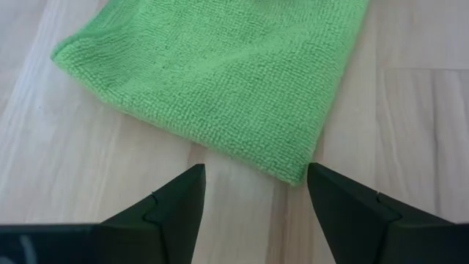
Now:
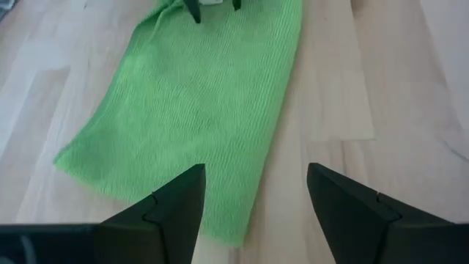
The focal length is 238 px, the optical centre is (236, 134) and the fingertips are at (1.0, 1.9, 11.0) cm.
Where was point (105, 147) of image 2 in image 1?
[120, 46]
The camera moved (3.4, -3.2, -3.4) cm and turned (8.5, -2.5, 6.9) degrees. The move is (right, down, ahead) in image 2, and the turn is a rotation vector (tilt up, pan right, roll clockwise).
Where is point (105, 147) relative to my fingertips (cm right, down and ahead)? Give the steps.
Same point in image 1: (120, 46)
Lens distortion: small
Without the rotation = (120, 46) rotated by (-8.5, 2.5, -6.9) degrees = (130, 98)
Parallax in y = 98 - 147 = -49 px
Pixels from centre = 98 - 134 = -36 px
Depth = (focal length * move down - pixels from centre * move ahead) / parallax = (238 * (-3.2) - (-36) * (-3.4)) / (-49) = (-761.6 - 122.4) / (-49) = -884 / (-49) = 18.0 cm
Right of the camera = (x - centre x) * depth / focal length = (105 - 236) * 18.0 / 238 = -9.9 cm
Down from the camera = (y - centre y) * depth / focal length = (147 - 134) * 18.0 / 238 = 1.0 cm
Offset = (right, down, depth) - fingertips = (-9.9, 1.0, 18.0) - (1.0, 1.9, 11.0) = (-10.9, -0.9, 7.0) cm
Between the fingers? no
